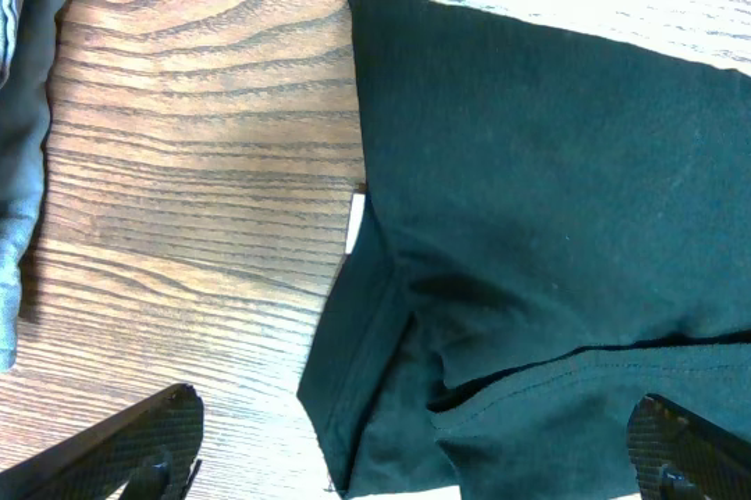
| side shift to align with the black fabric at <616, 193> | Right by 8 cm. |
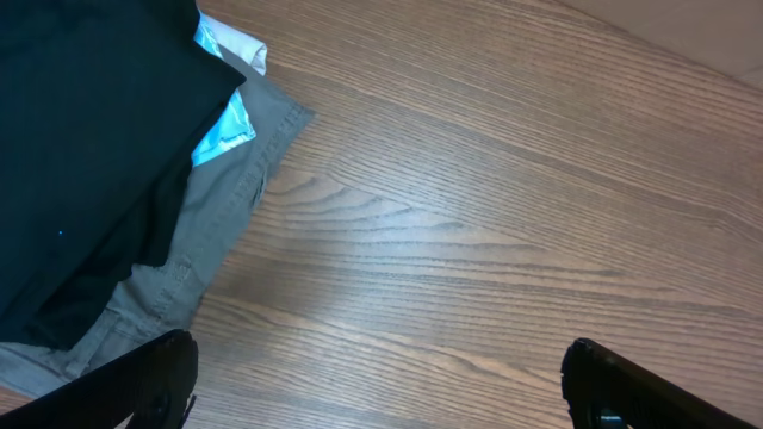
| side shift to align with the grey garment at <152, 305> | Left by 16 cm. |
